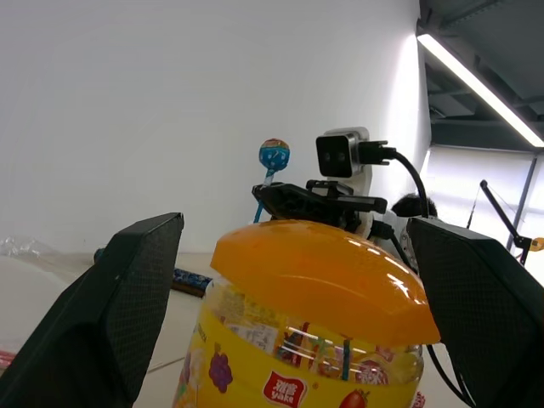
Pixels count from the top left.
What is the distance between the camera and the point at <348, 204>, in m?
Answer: roughly 0.297 m
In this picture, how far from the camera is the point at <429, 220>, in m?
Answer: roughly 0.098 m
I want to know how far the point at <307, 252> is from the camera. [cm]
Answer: roughly 16.1 cm
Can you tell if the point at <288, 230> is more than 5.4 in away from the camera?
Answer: yep
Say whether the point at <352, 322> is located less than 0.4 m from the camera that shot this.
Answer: yep
